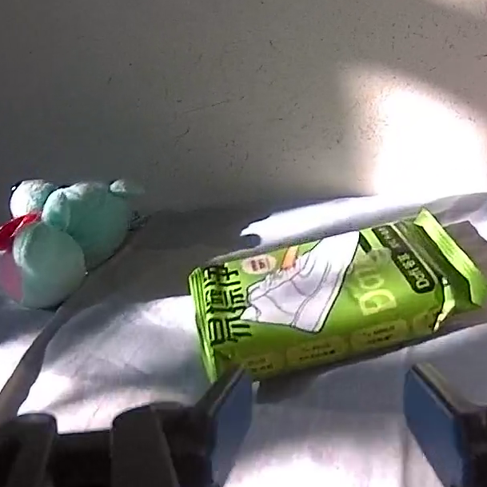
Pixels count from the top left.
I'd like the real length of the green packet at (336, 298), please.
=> 12.6 cm
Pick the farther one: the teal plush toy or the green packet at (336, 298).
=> the teal plush toy
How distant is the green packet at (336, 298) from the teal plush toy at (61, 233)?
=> 18.4 cm
